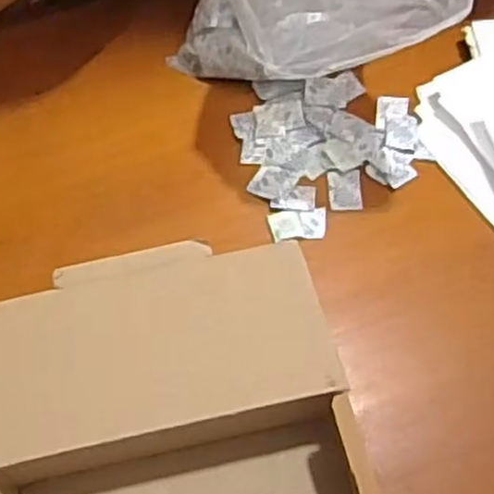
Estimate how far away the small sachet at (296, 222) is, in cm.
67.1
